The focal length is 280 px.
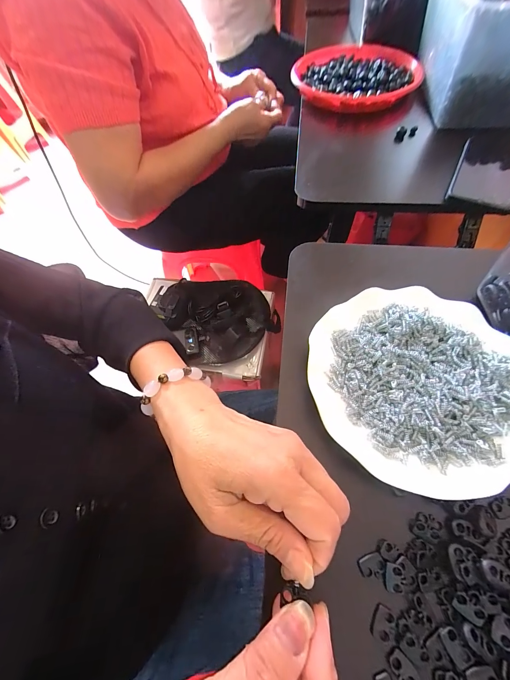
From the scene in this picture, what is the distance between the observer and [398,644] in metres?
0.177

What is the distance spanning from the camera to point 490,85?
1.331 feet

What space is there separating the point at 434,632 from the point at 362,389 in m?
0.161

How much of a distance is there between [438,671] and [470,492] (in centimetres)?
10.8

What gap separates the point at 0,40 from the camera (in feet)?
1.268

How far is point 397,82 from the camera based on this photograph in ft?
1.719

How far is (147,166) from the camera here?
0.492m

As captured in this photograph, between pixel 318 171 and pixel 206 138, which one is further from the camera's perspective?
pixel 206 138

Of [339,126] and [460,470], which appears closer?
[460,470]

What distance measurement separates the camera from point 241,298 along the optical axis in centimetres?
65.3

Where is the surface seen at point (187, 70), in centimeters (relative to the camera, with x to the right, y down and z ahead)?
(-12.4, -49.5, 50.8)

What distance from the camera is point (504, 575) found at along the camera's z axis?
0.179 meters

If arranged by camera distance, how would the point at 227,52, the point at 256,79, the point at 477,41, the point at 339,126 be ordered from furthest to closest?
the point at 227,52 > the point at 256,79 > the point at 339,126 > the point at 477,41

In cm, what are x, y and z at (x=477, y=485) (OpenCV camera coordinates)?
(16.1, 10.5, 20.0)

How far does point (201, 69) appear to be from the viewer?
0.542 m

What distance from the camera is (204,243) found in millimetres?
710

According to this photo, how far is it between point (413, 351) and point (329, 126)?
1.536ft

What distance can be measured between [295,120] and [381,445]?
2.181 ft

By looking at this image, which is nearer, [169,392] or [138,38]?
[169,392]

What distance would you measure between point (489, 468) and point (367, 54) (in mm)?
832

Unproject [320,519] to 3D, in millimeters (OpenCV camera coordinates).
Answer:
(35, 94, 146)

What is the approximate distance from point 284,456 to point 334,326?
0.151 meters

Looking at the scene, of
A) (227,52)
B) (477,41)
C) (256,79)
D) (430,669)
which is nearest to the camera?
(430,669)
